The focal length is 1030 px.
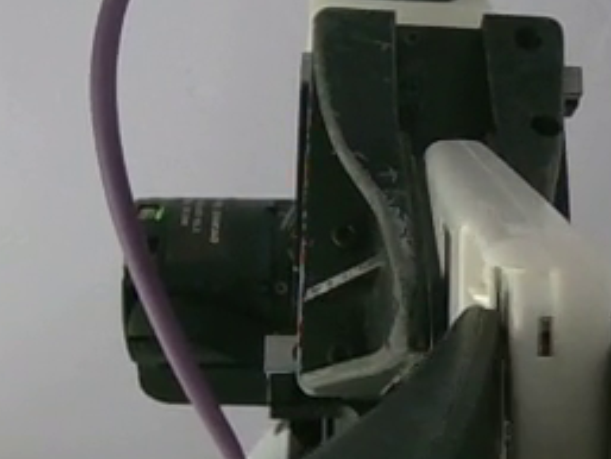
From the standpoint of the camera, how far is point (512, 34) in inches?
10.70

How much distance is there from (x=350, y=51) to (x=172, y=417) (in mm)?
581

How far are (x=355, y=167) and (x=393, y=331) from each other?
5.2cm

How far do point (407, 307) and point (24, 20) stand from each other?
546 millimetres

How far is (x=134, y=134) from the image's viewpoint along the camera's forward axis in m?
0.713

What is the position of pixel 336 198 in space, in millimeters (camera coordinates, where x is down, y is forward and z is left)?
(-8, 262, -9)

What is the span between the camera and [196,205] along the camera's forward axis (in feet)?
1.176

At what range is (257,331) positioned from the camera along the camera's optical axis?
349 millimetres

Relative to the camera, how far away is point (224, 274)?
0.345 metres

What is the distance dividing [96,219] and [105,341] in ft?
0.308

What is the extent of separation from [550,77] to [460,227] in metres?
0.118

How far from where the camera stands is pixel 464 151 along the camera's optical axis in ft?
0.722

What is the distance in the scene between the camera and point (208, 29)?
682 mm

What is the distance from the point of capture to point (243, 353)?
35.2 cm

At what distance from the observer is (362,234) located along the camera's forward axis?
0.254 m

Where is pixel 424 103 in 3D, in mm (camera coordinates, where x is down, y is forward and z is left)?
(-34, 277, -32)

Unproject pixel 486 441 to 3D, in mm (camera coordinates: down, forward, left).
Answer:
(23, 110, -19)
